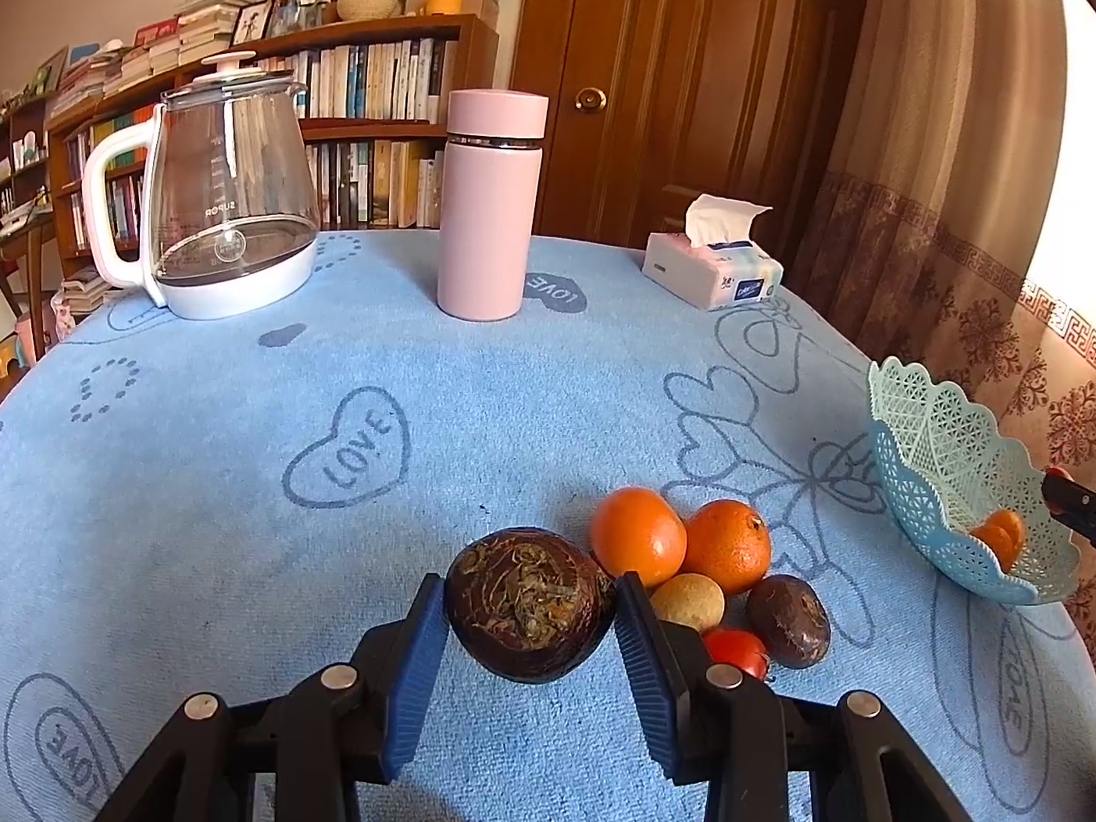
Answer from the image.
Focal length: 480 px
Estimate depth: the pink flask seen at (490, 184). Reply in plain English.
Maybe 26.6 centimeters.
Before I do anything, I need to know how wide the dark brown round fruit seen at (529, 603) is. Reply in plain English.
Looks like 4.1 centimeters.
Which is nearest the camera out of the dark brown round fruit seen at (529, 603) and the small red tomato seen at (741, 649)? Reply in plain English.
Should be the dark brown round fruit.
